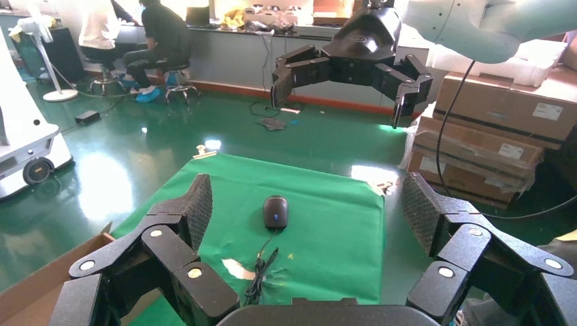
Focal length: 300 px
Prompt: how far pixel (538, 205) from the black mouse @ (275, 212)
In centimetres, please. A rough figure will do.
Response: approx. 190 cm

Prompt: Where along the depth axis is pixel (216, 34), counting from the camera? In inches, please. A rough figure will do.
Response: approx. 131 in

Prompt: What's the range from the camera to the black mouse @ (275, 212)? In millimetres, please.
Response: approx. 692 mm

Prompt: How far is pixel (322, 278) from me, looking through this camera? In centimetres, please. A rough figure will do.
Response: approx. 58 cm

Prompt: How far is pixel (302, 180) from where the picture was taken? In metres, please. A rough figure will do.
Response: approx. 0.85 m

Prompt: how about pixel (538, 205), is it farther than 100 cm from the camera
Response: yes

